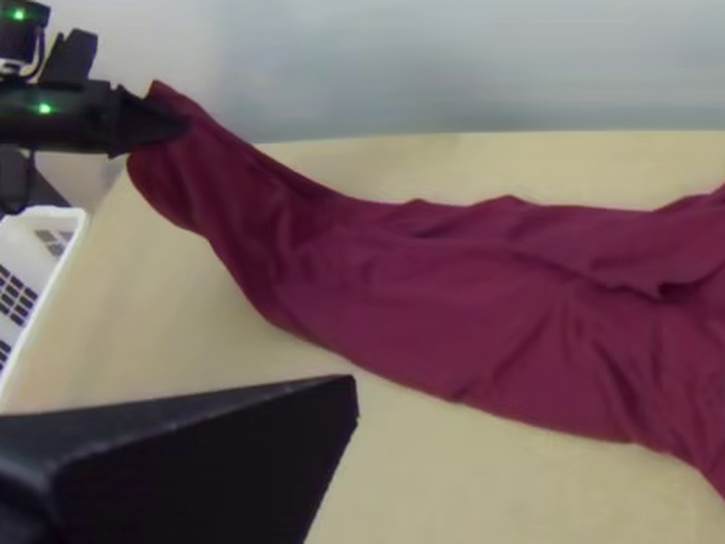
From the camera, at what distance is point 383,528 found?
1.398ft

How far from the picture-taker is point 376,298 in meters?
0.54

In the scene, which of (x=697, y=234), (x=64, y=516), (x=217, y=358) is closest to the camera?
(x=64, y=516)

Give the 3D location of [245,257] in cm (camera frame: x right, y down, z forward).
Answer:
(-11.5, -1.3, 58.8)

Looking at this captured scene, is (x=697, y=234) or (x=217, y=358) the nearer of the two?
(x=697, y=234)

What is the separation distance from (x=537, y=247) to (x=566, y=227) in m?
0.03

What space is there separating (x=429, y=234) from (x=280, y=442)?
46.9 centimetres

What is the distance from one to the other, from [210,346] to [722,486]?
19.30 inches

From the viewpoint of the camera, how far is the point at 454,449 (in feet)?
1.43

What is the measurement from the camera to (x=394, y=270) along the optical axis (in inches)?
21.27

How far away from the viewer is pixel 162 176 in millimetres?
542

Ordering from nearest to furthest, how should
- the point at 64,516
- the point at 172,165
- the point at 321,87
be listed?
the point at 64,516, the point at 172,165, the point at 321,87

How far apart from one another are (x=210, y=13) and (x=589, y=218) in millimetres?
623

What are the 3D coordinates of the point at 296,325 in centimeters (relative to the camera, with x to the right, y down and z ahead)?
(-6.3, 4.9, 56.9)

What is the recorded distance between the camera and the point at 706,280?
390 millimetres

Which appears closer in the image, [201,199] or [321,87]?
[201,199]

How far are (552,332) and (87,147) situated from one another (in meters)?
0.41

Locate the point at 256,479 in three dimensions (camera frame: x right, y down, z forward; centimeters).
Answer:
(-1.6, 2.8, 8.0)

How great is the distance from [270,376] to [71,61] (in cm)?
33.2

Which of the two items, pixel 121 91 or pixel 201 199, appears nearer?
pixel 121 91

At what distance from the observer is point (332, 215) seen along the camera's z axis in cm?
61.7

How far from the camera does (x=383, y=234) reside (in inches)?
22.42

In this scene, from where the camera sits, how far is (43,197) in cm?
175.4
